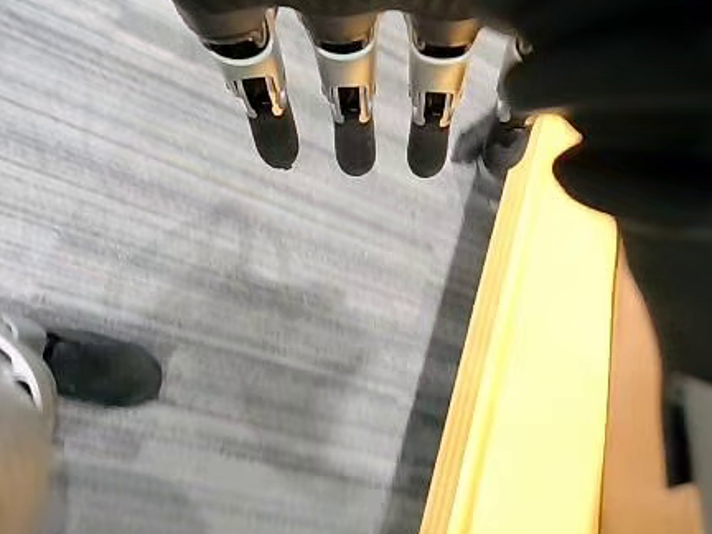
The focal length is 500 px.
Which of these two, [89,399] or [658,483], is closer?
[658,483]

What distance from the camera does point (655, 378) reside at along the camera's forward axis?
0.431 meters

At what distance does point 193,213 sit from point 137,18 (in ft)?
0.768

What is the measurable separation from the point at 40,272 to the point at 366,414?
0.376m

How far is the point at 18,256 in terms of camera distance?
50.6 cm

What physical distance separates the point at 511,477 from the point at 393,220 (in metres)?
0.339

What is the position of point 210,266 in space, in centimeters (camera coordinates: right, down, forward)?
(-16.0, -0.1, 56.3)

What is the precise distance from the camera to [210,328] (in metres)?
0.553

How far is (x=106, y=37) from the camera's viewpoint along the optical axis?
564mm

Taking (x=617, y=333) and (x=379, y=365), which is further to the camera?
(x=379, y=365)

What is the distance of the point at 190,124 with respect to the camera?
0.579 meters

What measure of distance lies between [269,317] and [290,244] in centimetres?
8.9

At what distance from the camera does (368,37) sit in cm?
13.0

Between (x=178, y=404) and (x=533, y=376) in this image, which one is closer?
(x=533, y=376)

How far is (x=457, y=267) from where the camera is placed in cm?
67.1

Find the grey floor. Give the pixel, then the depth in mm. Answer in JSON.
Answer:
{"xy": [170, 256], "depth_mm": 551}

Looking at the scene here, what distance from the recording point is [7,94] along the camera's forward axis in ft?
1.718

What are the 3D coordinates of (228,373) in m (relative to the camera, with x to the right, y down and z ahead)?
(-0.137, 0.115, 0.553)
